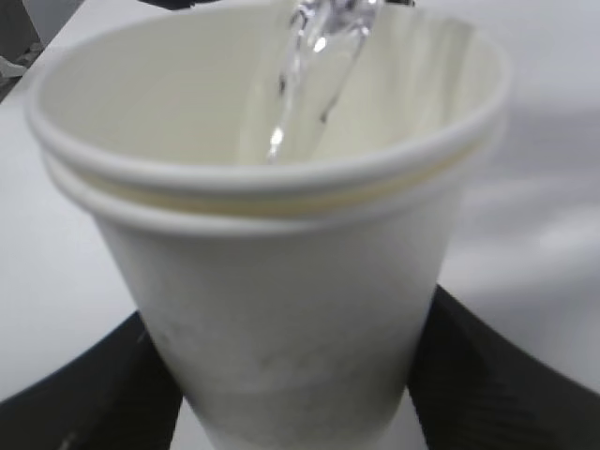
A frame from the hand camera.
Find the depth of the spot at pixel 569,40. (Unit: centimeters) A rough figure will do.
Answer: The spot at pixel 569,40 sits about 39 centimeters away.
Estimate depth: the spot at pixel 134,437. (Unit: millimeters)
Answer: The depth is 78 millimeters.
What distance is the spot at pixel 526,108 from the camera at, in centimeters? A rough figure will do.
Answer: Roughly 31 centimeters from the viewpoint.
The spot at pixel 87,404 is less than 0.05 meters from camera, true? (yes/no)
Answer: No
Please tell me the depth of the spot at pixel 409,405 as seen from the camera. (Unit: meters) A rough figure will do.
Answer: 0.16 meters or so.
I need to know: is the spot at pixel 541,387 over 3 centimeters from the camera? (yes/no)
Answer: Yes
